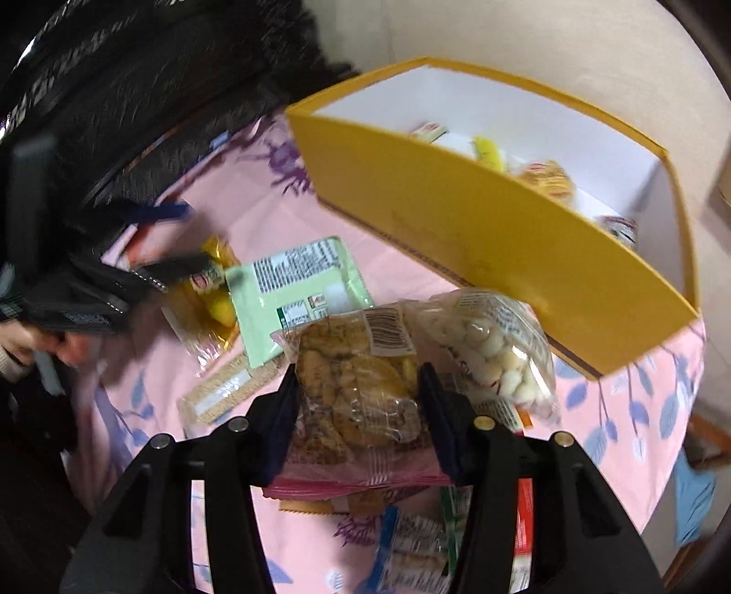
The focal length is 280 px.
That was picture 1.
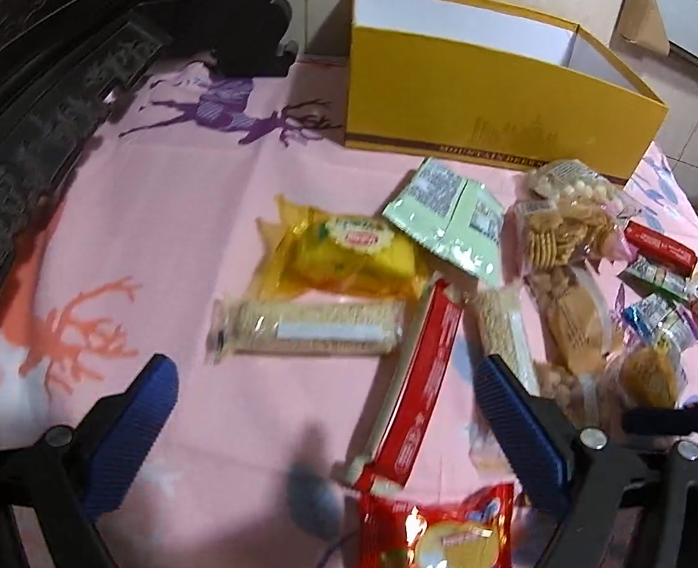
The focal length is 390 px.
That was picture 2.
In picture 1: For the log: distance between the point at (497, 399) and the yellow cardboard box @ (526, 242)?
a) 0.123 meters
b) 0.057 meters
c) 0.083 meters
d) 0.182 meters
c) 0.083 meters

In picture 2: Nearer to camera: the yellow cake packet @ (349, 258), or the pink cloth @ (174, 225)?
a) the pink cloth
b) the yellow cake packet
b) the yellow cake packet

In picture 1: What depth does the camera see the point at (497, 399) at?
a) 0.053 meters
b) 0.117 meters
b) 0.117 meters

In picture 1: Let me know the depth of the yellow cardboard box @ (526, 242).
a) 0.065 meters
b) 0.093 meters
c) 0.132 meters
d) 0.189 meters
c) 0.132 meters

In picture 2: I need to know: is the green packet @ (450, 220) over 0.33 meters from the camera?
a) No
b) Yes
a) No

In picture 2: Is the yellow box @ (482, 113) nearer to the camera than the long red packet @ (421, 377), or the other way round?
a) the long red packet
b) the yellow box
a) the long red packet

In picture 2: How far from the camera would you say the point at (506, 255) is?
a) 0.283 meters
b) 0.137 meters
a) 0.283 meters

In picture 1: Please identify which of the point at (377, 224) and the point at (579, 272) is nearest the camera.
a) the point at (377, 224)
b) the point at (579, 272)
b) the point at (579, 272)

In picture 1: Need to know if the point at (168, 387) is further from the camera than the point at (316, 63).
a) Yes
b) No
b) No

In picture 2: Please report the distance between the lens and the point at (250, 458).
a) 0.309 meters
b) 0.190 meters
b) 0.190 meters

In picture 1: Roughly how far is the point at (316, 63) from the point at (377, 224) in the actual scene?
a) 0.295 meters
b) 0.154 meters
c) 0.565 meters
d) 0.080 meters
a) 0.295 meters

